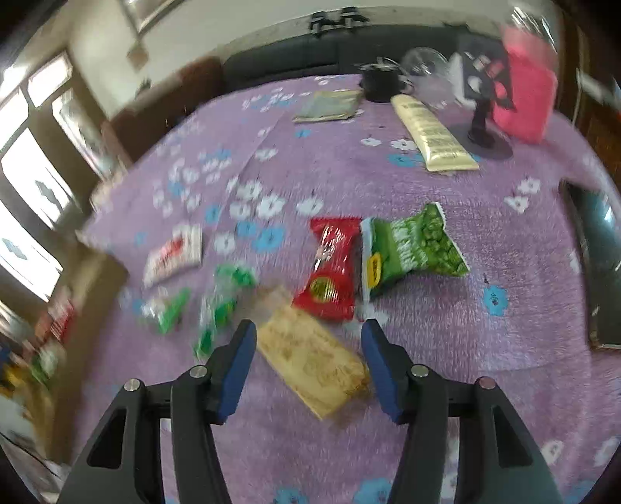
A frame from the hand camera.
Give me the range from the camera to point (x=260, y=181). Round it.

8 in

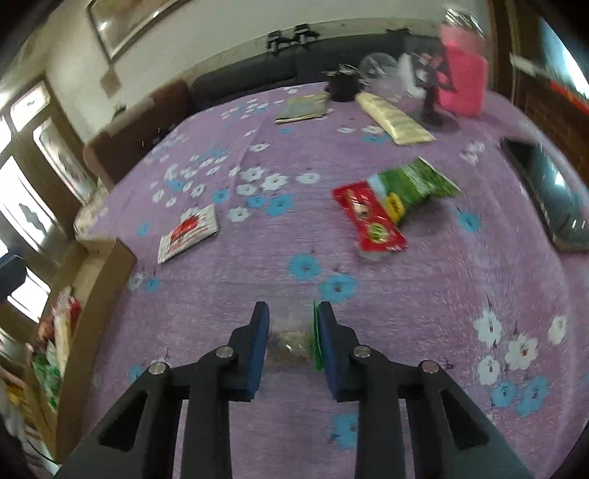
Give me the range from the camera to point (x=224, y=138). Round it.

14 in

